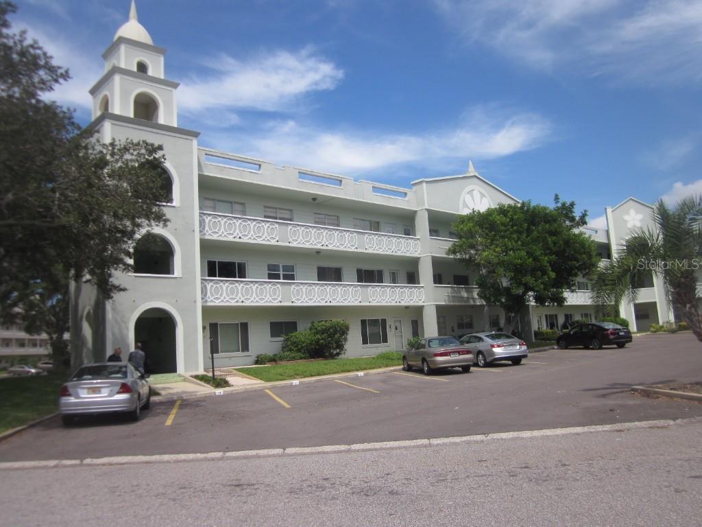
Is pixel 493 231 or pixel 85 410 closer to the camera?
pixel 85 410

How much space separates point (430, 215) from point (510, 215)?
5345 millimetres

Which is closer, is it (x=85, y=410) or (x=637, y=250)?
(x=85, y=410)

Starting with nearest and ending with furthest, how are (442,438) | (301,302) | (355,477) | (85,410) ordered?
(355,477), (442,438), (85,410), (301,302)

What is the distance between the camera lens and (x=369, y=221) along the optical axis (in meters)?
32.0

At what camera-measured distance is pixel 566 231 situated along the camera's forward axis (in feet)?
100.0

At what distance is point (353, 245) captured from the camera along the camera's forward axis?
2889cm

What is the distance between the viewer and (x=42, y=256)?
51.2ft

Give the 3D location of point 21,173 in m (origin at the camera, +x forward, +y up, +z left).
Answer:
(12.20, 1.97, 7.18)

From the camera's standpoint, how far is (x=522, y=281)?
28.8m

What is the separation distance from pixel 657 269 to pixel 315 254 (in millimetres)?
17898

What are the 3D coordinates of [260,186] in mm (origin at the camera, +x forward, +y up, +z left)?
(26141, 3605, 4214)

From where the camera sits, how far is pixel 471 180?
35562 mm

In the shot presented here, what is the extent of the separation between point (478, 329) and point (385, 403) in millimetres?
24174

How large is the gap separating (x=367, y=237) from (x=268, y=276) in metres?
5.79

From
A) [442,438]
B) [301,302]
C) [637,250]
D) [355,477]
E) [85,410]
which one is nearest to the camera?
[355,477]

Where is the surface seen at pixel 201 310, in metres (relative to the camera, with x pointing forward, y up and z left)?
(24.02, -2.02, 6.40)

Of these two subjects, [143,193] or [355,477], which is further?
[143,193]

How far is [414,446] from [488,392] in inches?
241

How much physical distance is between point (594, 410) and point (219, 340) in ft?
57.5

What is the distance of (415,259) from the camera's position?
3325 centimetres

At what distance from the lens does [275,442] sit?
9.96 m

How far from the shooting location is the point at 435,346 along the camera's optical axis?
67.7 feet
